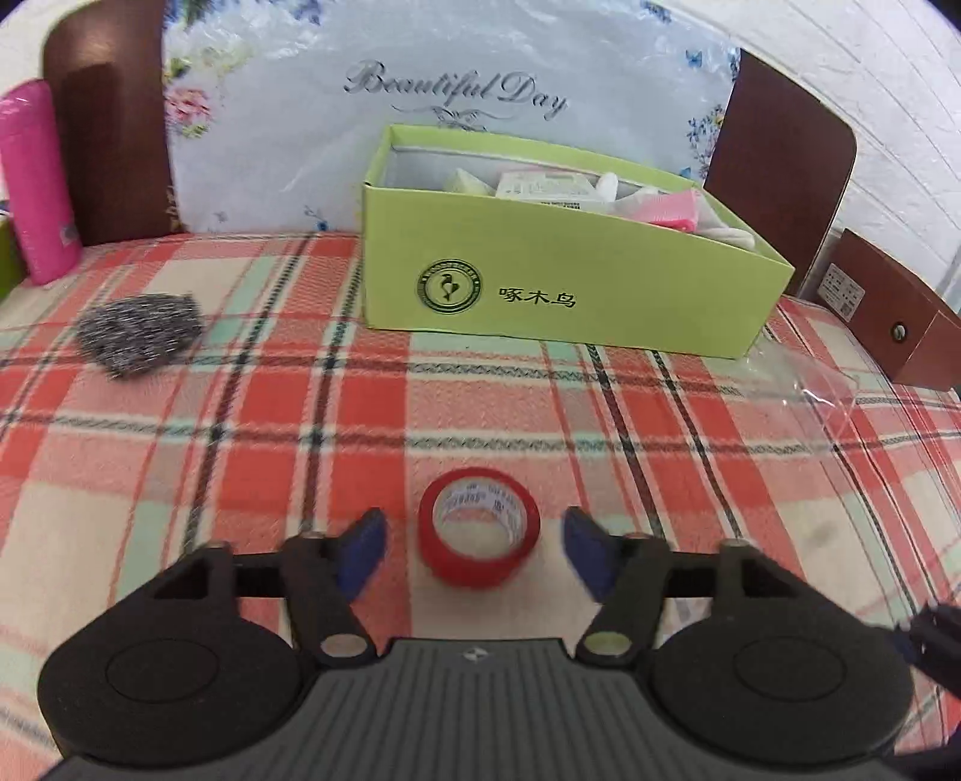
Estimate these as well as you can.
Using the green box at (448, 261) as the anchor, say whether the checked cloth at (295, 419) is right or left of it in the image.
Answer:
left
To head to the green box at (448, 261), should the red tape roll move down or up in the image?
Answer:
up
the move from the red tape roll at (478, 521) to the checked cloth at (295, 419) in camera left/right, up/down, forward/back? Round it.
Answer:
3 inches left, 2 inches up and 1 inch forward
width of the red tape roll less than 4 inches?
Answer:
yes
